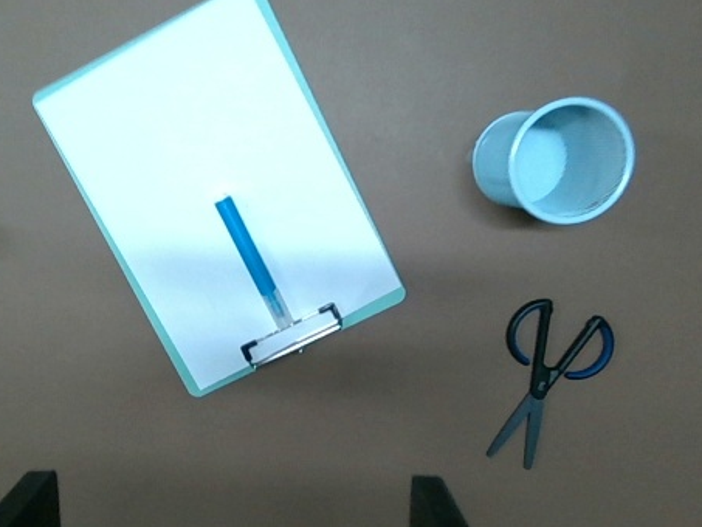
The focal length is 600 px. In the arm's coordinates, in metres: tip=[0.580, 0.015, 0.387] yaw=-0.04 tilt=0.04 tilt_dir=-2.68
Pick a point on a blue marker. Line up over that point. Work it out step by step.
Blue marker: pixel (256, 268)
Going straight down, the gripper lands at: (276, 282)
Gap right in the image ≈ -0.018 m
Gap up in the image ≈ 0.013 m
Image right, in the arm's axes = (cos(yaw), sin(yaw)) = (cos(-0.04), sin(-0.04)) = (0.999, -0.040)
Image up, in the arm's axes = (-sin(yaw), cos(yaw)) = (0.040, 0.999)
Move = gap right × image right + gap up × image up = -0.018 × (0.999, -0.040) + 0.013 × (0.040, 0.999) = (-0.017, 0.014) m
New position = tip + move = (0.580, 0.015) + (-0.017, 0.014) = (0.563, 0.029) m
Distance to move = √((-0.017)² + 0.014²) = 0.022 m
Lined up before moving (within 0.02 m)? 0.022 ≥ 0.02, so no
